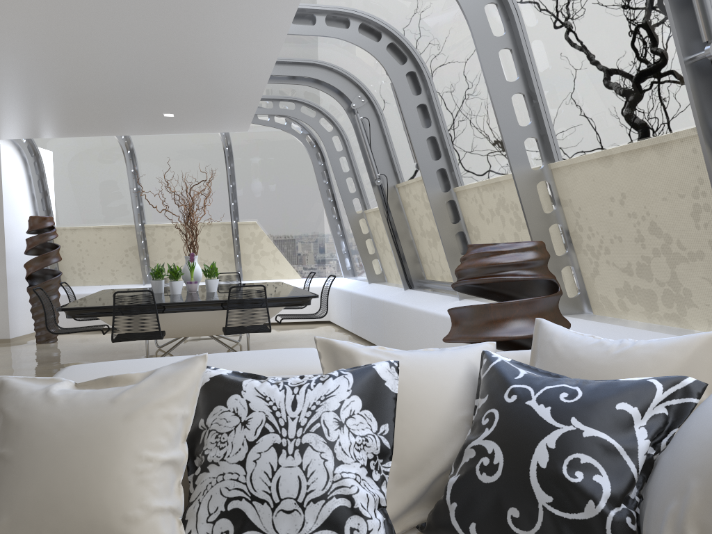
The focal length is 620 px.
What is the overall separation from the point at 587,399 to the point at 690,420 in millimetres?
223

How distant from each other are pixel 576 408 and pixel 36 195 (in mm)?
10157

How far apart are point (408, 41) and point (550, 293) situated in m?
2.92

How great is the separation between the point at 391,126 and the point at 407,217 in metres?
1.02

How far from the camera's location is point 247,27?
4614 millimetres

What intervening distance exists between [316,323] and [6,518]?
348 inches

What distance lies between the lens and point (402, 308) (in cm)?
636

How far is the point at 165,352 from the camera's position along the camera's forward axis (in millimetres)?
7713

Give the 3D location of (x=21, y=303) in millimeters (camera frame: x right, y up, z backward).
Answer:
(-5100, -556, -9393)

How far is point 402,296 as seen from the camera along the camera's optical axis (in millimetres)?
6782

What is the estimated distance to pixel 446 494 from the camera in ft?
5.05

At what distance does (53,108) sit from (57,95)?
61cm

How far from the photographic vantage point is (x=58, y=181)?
1002 cm

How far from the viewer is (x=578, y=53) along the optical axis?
3.51 m

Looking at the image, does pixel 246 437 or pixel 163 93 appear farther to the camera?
pixel 163 93

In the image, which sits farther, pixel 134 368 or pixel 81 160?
pixel 81 160

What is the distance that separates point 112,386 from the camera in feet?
5.21

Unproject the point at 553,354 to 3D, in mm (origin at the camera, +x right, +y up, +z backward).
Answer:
(600, -266, -1877)

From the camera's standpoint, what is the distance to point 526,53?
3.95 metres

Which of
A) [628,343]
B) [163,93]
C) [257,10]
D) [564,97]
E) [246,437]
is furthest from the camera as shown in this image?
[163,93]

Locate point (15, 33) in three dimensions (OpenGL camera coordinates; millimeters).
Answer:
(-2534, 1737, -4590)

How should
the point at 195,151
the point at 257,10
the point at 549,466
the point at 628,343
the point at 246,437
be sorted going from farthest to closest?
the point at 195,151
the point at 257,10
the point at 628,343
the point at 246,437
the point at 549,466

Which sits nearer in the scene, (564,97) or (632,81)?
(632,81)
